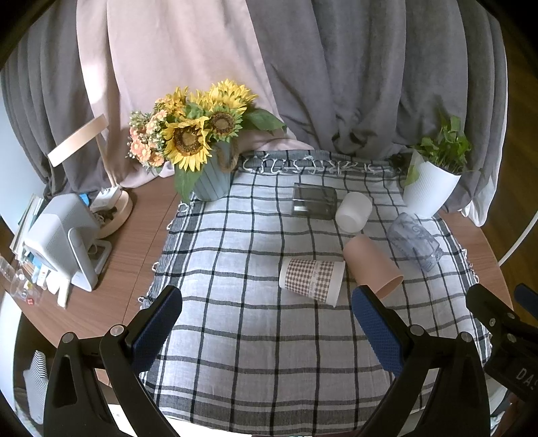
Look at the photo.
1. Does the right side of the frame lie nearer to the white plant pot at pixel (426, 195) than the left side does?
yes
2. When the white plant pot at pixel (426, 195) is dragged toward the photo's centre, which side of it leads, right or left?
left
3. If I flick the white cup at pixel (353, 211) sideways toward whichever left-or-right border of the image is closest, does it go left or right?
right
